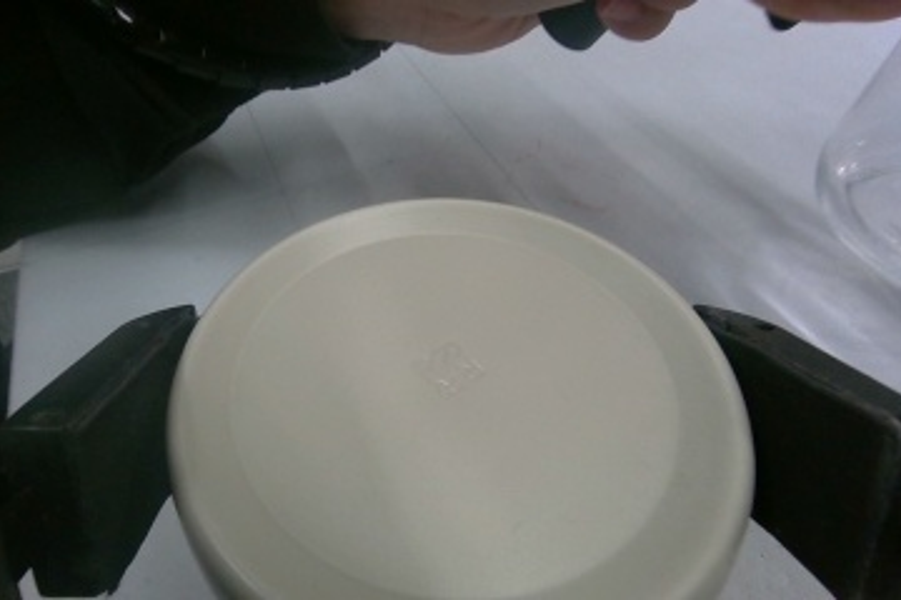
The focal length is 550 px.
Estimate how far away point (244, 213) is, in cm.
22.5
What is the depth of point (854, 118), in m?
0.250
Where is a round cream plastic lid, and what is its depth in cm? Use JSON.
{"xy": [459, 421], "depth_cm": 7.0}
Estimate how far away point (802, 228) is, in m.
0.209
